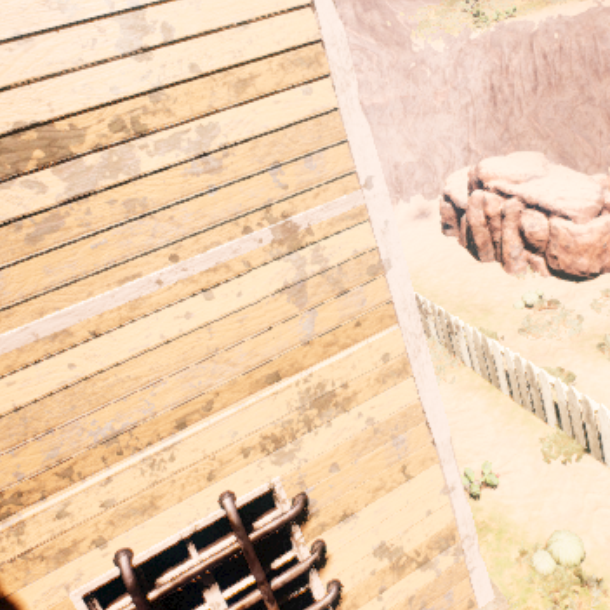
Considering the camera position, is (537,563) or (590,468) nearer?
(537,563)

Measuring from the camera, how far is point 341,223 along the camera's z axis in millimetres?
3656

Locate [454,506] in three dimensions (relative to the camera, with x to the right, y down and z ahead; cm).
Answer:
(126, 161, 487)

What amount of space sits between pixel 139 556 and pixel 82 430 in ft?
3.21

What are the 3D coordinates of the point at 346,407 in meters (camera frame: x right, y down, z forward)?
(0.32, 0.70, 4.17)

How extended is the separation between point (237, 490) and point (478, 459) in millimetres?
5022

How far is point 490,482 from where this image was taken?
7524mm

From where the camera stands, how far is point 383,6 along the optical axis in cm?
2001

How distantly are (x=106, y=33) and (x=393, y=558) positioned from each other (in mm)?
4347

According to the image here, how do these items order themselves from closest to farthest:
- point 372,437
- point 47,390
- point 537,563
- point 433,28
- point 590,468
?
1. point 47,390
2. point 372,437
3. point 537,563
4. point 590,468
5. point 433,28

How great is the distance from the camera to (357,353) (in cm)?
404

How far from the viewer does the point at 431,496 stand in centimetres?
478

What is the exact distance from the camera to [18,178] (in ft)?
9.73

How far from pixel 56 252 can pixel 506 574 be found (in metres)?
6.00

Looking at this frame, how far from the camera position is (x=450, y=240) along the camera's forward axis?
14.5 meters

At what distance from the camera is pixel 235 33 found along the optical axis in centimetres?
303

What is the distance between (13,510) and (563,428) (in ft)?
22.2

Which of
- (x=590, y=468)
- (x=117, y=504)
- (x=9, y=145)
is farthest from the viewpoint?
(x=590, y=468)

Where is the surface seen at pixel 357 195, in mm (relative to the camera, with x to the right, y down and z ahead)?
(355, -745, 3616)

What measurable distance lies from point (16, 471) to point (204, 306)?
1.38 meters

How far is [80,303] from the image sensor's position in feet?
10.8

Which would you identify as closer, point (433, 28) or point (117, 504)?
point (117, 504)

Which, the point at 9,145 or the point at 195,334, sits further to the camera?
the point at 195,334
